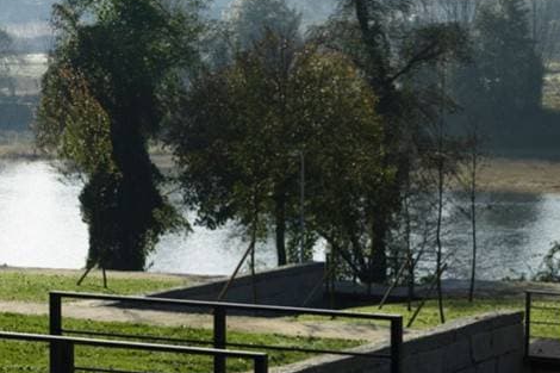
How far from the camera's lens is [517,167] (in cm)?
7888

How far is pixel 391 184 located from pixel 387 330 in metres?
18.8

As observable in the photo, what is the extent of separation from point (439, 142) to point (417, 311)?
20668 millimetres

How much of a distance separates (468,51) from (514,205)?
20.1m

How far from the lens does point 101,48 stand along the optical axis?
148ft

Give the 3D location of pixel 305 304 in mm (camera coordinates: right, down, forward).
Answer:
(415, 1919, 26588)

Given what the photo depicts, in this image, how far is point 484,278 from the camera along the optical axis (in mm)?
45143

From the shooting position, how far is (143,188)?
45.5 m

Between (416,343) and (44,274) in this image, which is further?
(44,274)

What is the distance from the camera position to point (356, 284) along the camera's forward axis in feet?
92.8

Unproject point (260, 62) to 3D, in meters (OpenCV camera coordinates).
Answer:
(-0.43, -2.71, 36.14)

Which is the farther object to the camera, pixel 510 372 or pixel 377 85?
pixel 377 85

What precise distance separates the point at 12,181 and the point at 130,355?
59552mm

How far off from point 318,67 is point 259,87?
162cm

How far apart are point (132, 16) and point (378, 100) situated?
8580mm

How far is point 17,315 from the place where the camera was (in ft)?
60.6

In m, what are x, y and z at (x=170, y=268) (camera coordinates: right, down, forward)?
(-3.24, 2.45, 48.81)

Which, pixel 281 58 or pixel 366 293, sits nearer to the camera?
pixel 366 293

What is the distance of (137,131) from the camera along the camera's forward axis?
45.9 metres

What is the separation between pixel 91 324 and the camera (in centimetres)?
1774

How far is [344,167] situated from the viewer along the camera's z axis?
1330 inches

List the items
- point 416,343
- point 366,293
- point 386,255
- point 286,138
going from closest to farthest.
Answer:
1. point 416,343
2. point 366,293
3. point 286,138
4. point 386,255

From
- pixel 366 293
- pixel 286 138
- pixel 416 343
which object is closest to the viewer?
pixel 416 343
